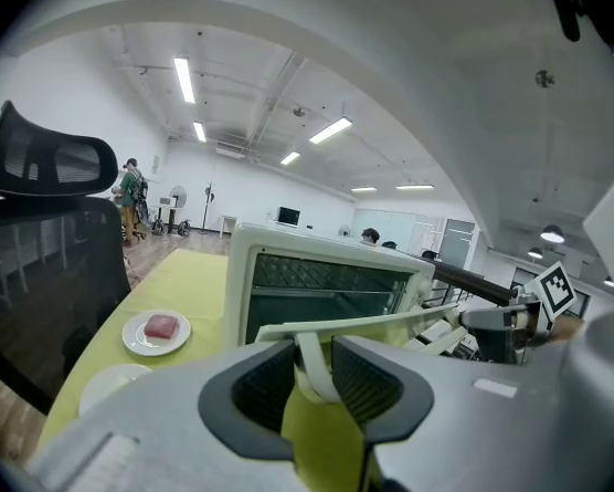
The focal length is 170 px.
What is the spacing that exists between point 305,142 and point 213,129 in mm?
2729

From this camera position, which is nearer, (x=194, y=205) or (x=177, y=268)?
(x=177, y=268)

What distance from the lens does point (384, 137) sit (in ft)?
10.593

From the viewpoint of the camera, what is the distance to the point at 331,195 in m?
6.242

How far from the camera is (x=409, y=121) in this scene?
1.166 meters

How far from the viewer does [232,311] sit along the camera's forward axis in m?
0.183

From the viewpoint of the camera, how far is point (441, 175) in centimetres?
362.8

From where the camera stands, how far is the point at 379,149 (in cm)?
373.6

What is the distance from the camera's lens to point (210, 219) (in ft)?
16.191

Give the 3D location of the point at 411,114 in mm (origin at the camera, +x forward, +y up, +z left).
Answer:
(1117, 1184, -905)

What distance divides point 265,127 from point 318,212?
3390mm

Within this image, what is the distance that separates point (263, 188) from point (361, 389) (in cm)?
610.0

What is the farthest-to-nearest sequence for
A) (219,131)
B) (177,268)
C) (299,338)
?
(219,131) → (177,268) → (299,338)

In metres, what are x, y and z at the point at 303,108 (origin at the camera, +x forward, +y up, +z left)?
(2.520, 2.439, 0.084)

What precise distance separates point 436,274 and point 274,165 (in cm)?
595.7

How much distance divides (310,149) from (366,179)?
7.241ft

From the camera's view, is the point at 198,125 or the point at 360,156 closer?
the point at 198,125

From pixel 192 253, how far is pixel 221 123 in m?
4.757

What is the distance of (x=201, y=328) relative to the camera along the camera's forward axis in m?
0.337

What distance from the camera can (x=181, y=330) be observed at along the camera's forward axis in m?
0.299

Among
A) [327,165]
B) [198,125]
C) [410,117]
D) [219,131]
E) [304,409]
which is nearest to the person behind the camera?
[304,409]

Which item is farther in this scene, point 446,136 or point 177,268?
point 446,136

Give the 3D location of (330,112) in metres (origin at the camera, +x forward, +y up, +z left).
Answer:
(2.967, 2.802, -0.471)
